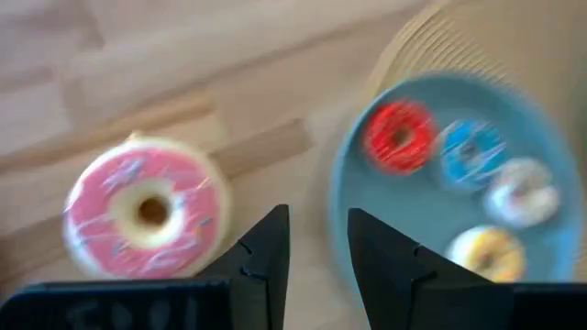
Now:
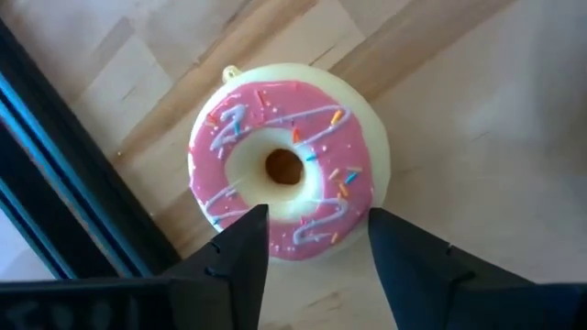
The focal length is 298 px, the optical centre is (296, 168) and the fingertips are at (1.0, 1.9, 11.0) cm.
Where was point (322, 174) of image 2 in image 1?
[185, 216]
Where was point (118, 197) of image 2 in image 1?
out of view
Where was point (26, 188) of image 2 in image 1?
out of view
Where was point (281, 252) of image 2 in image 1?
[136, 272]
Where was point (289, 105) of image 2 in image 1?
[176, 167]
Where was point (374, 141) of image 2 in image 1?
[222, 202]
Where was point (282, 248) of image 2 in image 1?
[140, 269]
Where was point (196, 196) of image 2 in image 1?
[70, 220]
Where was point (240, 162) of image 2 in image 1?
[124, 198]
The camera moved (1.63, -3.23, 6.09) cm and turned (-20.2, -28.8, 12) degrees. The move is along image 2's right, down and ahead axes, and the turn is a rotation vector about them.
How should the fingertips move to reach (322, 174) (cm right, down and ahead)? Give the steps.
Same point in image 1: (185, 216)
Lens distortion: small
With the camera's turn undone = (185, 216) rotated by (20.2, 28.8, -12) degrees = (341, 114)
Disparity in y = 114 − 174 = -60 px
Pixels from centre = 114 − 168 = -54 px
Depth = (focal length × move down − pixels from centre × move ahead) ÷ disparity = (298 × (-3.23) − (-54) × 6.09) ÷ (-60) = (-962.54 − (-328.86)) ÷ (-60) = -633.68 ÷ (-60) = 10.6 cm
Right of the camera = (x − centre x) × depth ÷ focal length = (322 − 296) × 10.6 ÷ 298 = 0.9 cm
Down from the camera = (y − centre y) × depth ÷ focal length = (174 − 168) × 10.6 ÷ 298 = 0.2 cm
From the fingertips = (right, down, depth) − fingertips = (0.9, 0.2, 10.6) − (1.0, 1.9, 11.0) = (-0.1, -1.7, -0.4) cm
Between the fingers? maybe
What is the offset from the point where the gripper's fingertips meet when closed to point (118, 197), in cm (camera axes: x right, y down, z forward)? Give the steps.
Same point in image 1: out of view, so can't triangulate
Depth by eye ≈ 16.5 cm
Right of the camera = (x − centre x) × depth ÷ focal length = (118 − 296) × 16.5 ÷ 298 = -9.9 cm
Down from the camera = (y − centre y) × depth ÷ focal length = (197 − 168) × 16.5 ÷ 298 = 1.6 cm
From the fingertips = (right, down, depth) − fingertips = (-9.9, 1.6, 16.5) − (1.0, 1.9, 11.0) = (-10.9, -0.3, 5.5) cm
Between the fingers? no
